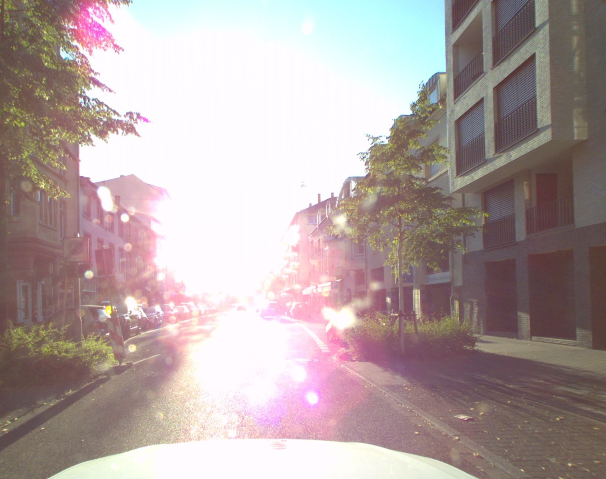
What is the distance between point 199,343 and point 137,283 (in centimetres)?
2446

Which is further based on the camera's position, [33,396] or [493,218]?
[493,218]

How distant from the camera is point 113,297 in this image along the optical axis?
2862 cm

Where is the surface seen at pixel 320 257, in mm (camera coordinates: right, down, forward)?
(1750, 2303, 46351)

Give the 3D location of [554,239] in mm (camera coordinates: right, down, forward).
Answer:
(7561, 140, 12808)

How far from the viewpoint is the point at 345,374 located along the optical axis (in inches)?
300

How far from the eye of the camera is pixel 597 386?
660cm

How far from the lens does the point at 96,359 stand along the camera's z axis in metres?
7.44

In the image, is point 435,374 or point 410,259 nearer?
point 435,374

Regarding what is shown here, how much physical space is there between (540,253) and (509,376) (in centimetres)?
781

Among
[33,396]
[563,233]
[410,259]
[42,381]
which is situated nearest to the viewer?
[33,396]

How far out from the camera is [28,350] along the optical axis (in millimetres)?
6760

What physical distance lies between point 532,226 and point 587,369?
6818 mm

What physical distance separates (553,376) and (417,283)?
14.0 m

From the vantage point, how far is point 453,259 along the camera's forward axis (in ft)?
58.6

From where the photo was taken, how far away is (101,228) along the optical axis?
26.3 meters

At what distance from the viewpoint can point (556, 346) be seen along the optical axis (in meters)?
11.6

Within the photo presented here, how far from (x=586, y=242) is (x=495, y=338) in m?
4.45

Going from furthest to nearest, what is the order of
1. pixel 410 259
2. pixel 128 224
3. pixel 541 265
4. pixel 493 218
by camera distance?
pixel 128 224, pixel 493 218, pixel 541 265, pixel 410 259

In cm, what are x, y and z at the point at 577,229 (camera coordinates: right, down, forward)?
(764, -15, 1199)

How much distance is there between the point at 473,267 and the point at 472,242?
1037 mm

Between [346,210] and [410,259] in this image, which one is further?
[410,259]

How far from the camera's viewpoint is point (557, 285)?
1333cm
